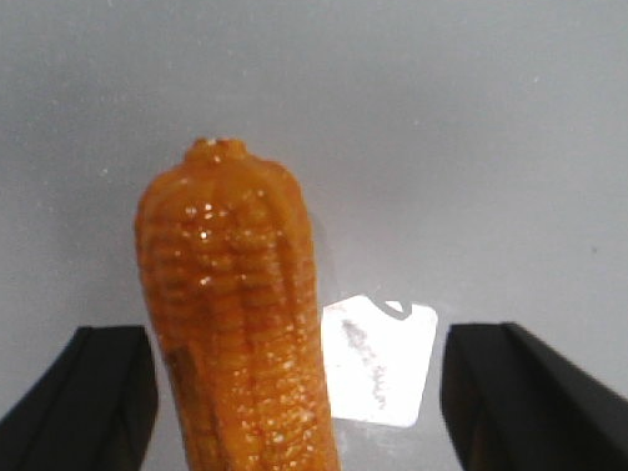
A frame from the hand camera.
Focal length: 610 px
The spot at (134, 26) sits 17 centimeters from the camera.
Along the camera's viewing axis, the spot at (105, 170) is 17 centimeters out.
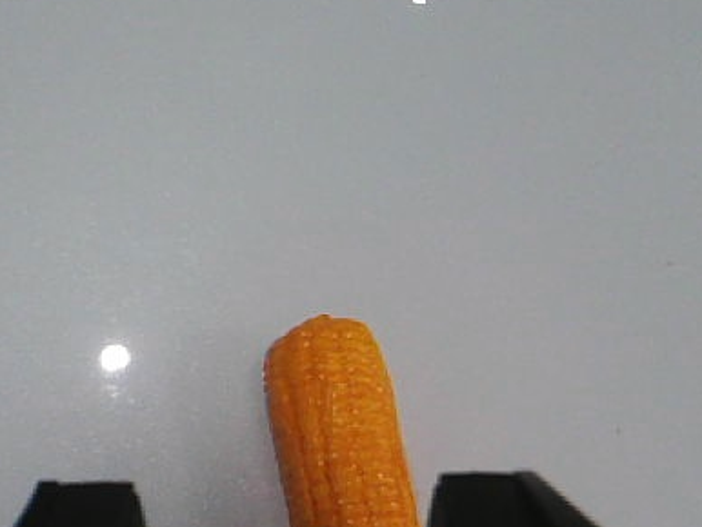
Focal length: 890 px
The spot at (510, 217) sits 40 centimeters from the camera.
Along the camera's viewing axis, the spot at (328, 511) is 27 centimeters out.
